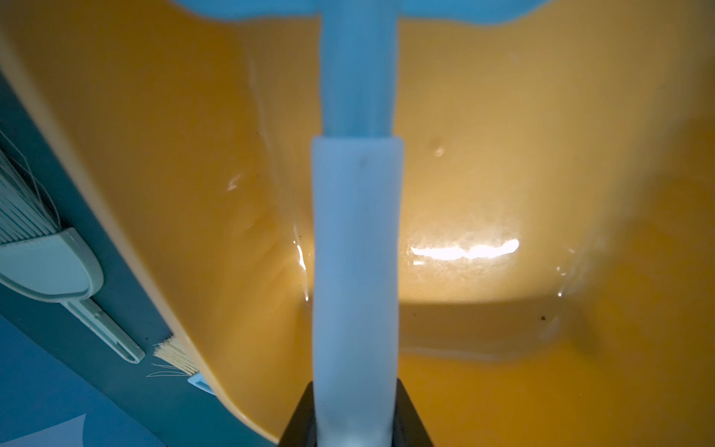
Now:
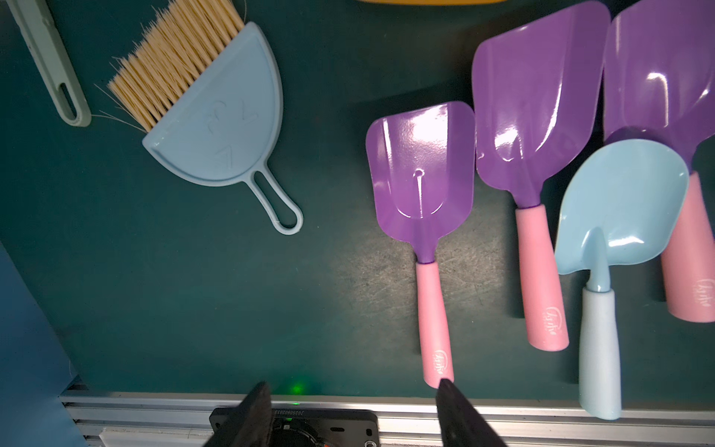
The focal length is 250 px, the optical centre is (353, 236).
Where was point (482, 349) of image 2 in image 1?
out of view
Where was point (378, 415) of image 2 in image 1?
out of view
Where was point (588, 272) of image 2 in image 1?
out of view
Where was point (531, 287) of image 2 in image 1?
out of view
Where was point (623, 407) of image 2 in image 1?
out of view
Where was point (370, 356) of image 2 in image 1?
out of view
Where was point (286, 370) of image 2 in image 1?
out of view
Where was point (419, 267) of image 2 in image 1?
out of view
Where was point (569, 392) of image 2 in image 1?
out of view
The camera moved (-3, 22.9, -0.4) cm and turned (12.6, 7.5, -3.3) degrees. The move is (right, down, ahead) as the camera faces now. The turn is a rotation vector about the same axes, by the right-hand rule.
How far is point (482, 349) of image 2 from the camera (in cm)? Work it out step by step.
In image 1: out of view, so can't triangulate
Depth by eye ~ 23.3 cm
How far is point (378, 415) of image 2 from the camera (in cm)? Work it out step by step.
In image 1: out of view, so can't triangulate
Depth by eye ~ 27.5 cm
